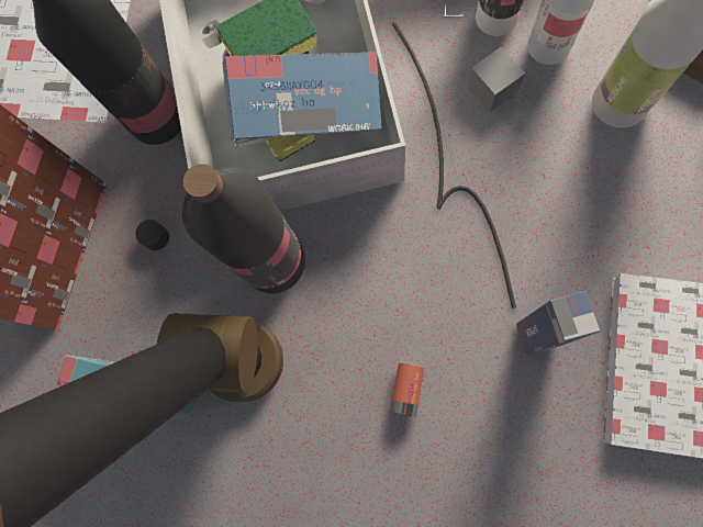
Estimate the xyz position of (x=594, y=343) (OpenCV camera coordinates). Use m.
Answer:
(0.307, 0.101, 0.770)

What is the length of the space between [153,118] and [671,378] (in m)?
0.731

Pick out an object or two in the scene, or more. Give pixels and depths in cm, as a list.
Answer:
- box (301, 94): 71.0 cm
- sponge (268, 30): 77.5 cm
- battery (406, 389): 74.3 cm
- nut (210, 34): 79.3 cm

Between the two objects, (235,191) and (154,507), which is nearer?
(235,191)

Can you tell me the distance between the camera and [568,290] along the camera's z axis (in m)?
0.787

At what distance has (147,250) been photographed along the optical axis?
0.844 metres

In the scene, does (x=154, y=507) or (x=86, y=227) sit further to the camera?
(x=86, y=227)

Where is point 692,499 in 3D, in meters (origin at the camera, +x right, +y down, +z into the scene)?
(0.404, 0.279, 0.721)

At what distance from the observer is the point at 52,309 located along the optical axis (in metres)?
0.803

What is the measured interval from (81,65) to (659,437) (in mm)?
782

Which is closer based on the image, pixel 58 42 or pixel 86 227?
pixel 58 42

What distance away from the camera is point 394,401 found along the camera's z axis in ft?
2.450

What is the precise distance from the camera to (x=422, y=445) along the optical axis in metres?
0.759

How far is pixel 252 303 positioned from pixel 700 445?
22.46 inches

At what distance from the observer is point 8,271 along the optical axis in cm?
70.4

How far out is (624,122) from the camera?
815 millimetres

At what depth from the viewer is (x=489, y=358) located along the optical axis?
2.545ft

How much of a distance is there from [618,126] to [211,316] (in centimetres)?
59.5
